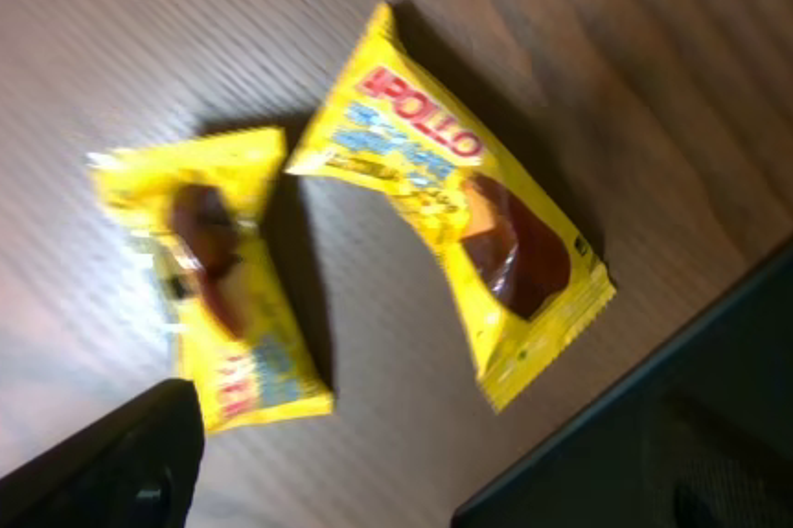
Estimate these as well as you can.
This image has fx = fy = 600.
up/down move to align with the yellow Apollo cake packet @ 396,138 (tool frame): 16 millimetres up
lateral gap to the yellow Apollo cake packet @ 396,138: 5 millimetres left
